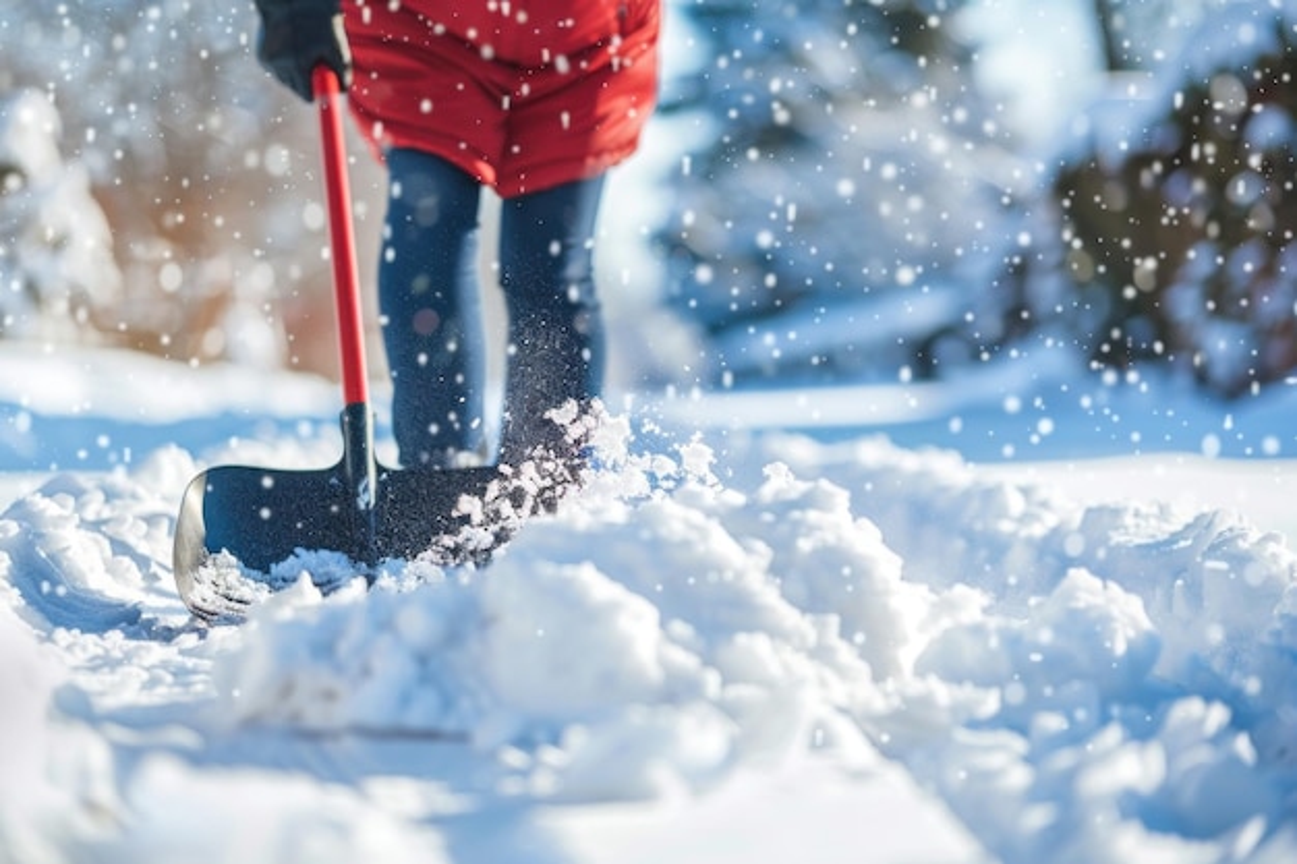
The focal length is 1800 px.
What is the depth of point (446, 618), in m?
2.00
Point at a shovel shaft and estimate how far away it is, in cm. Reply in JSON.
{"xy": [340, 235], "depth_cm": 273.9}
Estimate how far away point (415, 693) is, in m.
1.94
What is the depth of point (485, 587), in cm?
202.6
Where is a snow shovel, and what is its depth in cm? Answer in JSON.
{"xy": [334, 494], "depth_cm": 279.4}
